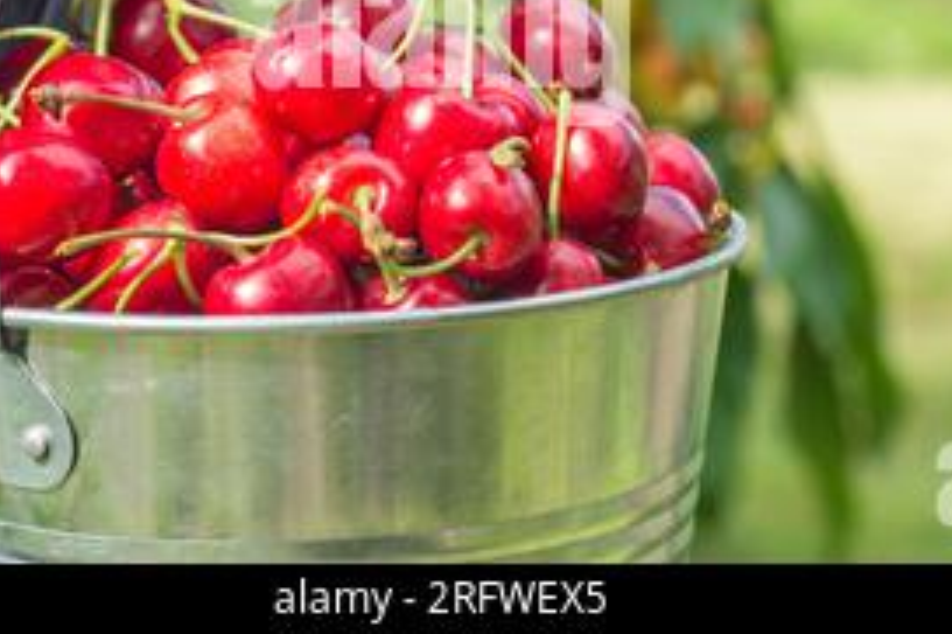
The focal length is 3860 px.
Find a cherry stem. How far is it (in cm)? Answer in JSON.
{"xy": [194, 232], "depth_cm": 71.7}
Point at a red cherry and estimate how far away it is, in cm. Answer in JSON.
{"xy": [141, 260], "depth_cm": 72.8}
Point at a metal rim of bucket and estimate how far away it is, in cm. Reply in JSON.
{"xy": [323, 320], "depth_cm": 69.1}
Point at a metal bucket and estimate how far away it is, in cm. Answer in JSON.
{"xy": [274, 411], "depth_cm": 70.1}
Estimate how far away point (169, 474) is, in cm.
70.8
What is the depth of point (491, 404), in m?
0.71
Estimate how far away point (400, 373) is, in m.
0.70
